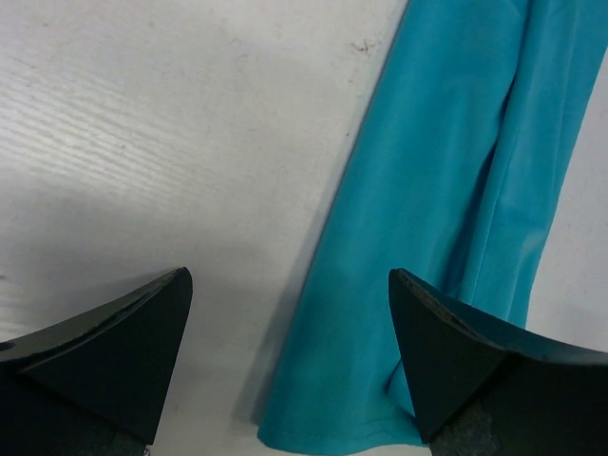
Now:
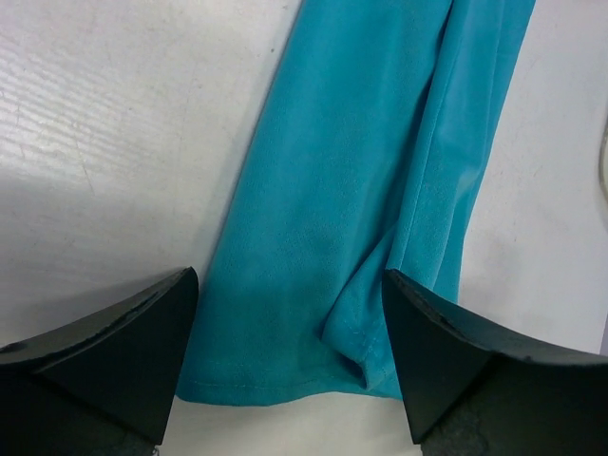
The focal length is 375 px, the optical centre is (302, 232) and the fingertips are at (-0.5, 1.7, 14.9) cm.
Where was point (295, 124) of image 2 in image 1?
[367, 199]
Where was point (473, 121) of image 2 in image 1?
[538, 184]
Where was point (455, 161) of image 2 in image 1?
[519, 226]
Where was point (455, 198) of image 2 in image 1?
[519, 261]
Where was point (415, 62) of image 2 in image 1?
[479, 135]
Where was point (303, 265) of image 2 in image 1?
[371, 325]
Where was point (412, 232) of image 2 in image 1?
[476, 295]
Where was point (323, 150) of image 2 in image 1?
[390, 220]
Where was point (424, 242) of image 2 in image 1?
[488, 304]
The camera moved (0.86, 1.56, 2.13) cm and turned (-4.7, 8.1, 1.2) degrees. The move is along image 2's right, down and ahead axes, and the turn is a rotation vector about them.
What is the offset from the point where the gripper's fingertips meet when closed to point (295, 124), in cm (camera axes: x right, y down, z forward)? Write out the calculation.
Match in image 1: (367, 199)
Lens distortion: small
With the camera's turn undone = (367, 199) rotated by (4.7, -8.1, -1.2) degrees = (313, 168)
Disparity in y = 168 - 124 = 44 px
Pixels from centre = 168 - 232 = -64 px
Depth = (focal length * move down - pixels from centre * move ahead) / disparity = (375 * 1.56 - (-64) * 2.13) / 44 = (585 - (-136.32)) / 44 = 721.32 / 44 = 16.4 cm
Right of the camera = (x - centre x) * depth / focal length = (295 - 302) * 16.4 / 375 = -0.3 cm
Down from the camera = (y - centre y) * depth / focal length = (124 - 232) * 16.4 / 375 = -4.7 cm
Offset = (right, down, depth) - fingertips = (-0.3, -4.7, 16.4) - (-0.5, 1.7, 14.9) = (0.2, -6.4, 1.5) cm
Between the fingers? no
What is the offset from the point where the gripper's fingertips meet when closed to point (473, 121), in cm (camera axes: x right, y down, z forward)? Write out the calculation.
Match in image 1: (538, 184)
Lens distortion: small
With the camera's turn undone = (538, 184) rotated by (4.7, -8.1, -1.2) degrees = (471, 153)
Disparity in y = 153 - 121 = 32 px
Pixels from centre = 153 - 232 = -79 px
Depth = (focal length * move down - pixels from centre * move ahead) / disparity = (375 * 1.56 - (-79) * 2.13) / 32 = (585 - (-168.27)) / 32 = 753.27 / 32 = 23.5 cm
Right of the camera ≈ 10.9 cm
Down from the camera ≈ -7.0 cm
Offset = (right, down, depth) - fingertips = (10.9, -7.0, 23.5) - (-0.5, 1.7, 14.9) = (11.4, -8.7, 8.6) cm
Between the fingers? no
